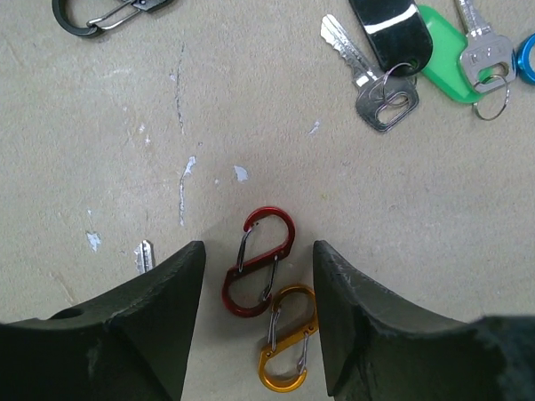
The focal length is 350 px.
Input: To slide the red clip seen at [274, 256] away from the black clip seen at [131, 0], which way should I push it, right or left, from the camera's view?
Output: right
Input: To tow the black clip seen at [131, 0] toward the nearer side edge of the picture, do you pull it right?
Output: no
Input: If you crop this photo a little at a time from the bottom edge, which of the red clip seen at [274, 256] or the black clip seen at [131, 0] gets cut off first?
Output: the red clip
Input: In pixel coordinates where y counts downward from the top row, which of the black clip seen at [131, 0] or the red clip seen at [274, 256] has the smaller y value?
Output: the black clip
